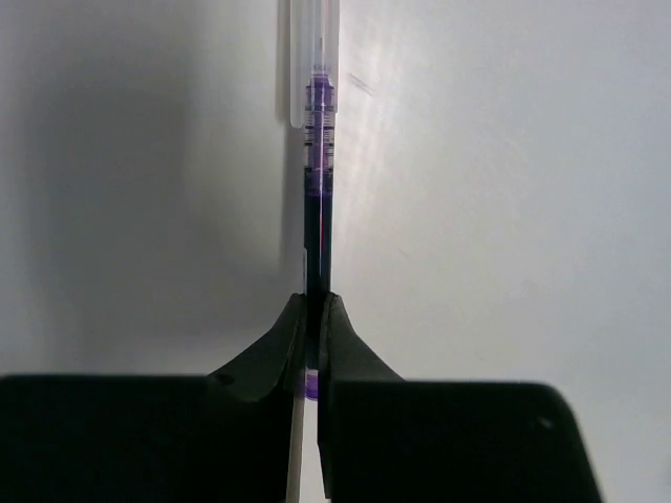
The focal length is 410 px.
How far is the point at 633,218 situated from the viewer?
7.77 inches

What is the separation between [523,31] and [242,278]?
5.63 inches

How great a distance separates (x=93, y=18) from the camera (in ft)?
0.404

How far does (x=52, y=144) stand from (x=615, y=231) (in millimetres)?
239

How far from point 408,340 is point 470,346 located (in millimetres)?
35

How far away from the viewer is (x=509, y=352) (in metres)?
0.212

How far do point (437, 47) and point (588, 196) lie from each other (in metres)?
0.100

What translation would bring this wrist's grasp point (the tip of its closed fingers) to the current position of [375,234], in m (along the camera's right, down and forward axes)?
(0.023, -0.026, 0.021)

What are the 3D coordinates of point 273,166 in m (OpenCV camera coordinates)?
(-0.023, -0.034, 0.151)

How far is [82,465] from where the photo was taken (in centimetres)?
3.0

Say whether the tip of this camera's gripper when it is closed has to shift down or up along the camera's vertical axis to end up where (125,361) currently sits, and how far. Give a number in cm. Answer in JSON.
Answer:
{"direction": "down", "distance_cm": 2.6}

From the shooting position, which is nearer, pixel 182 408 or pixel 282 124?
pixel 182 408

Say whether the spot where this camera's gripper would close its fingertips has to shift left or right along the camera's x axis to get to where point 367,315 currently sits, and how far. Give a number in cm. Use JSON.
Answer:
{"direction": "right", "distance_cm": 2.0}

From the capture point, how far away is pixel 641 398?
251mm

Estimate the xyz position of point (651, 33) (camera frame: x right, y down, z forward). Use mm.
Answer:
(127, -90, 164)

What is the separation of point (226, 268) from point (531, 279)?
0.142 metres

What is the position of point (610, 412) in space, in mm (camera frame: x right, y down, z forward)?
(170, 95, 250)

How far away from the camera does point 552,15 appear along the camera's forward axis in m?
0.152

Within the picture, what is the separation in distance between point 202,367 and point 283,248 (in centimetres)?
6.4

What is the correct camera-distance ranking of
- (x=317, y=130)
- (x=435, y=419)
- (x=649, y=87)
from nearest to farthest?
(x=435, y=419) → (x=317, y=130) → (x=649, y=87)

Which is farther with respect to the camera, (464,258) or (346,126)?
(464,258)

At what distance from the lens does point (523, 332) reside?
209 mm

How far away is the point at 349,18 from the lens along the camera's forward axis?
0.453 ft

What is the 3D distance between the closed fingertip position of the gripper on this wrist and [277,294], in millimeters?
28

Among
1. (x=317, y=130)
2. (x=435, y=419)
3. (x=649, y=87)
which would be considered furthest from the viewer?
(x=649, y=87)

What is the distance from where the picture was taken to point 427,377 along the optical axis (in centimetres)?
20.6
